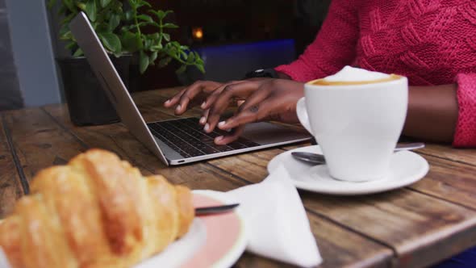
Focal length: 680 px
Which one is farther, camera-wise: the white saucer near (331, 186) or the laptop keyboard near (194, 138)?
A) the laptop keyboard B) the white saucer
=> A) the laptop keyboard
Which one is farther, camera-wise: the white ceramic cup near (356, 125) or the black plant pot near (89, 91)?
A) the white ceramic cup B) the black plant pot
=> B) the black plant pot
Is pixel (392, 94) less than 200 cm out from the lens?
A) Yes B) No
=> A) Yes
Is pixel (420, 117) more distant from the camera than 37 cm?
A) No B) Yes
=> B) Yes
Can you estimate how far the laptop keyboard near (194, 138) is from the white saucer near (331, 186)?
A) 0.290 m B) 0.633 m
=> A) 0.290 m
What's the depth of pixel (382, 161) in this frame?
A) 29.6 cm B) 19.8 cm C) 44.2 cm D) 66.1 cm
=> D) 66.1 cm
